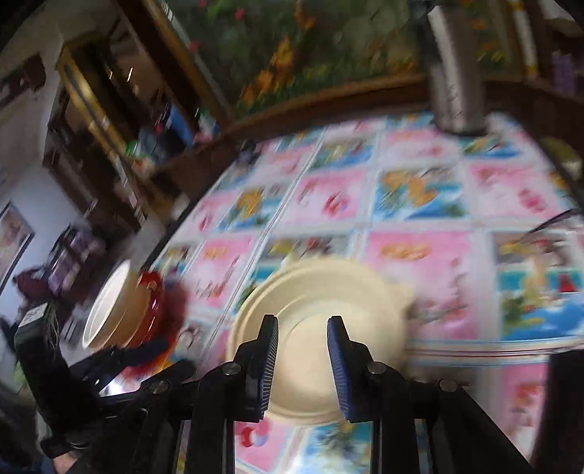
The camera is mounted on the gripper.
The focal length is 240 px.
What's nearer the camera in this picture, the point at (170,219) or the point at (137,344)?
[A] the point at (170,219)
[B] the point at (137,344)
B

Tell me if the point at (252,431) is nearer to the camera than 12 centimeters.
[A] Yes
[B] No
B

What's the z-distance of the point at (210,294) from the camera?
[A] 50.5 centimeters
[B] 21.6 centimeters
[C] 77.3 centimeters
[D] 33.0 centimeters
D

Please report the distance between the lens and the point at (439,358).
[A] 2.2 centimeters
[B] 8.0 centimeters
[C] 4.2 centimeters
[D] 15.4 centimeters
D

How far does the camera sit from the point at (276,452)?
[A] 7.7 centimeters
[B] 27.4 centimeters
[C] 51.8 centimeters
[D] 14.5 centimeters
D

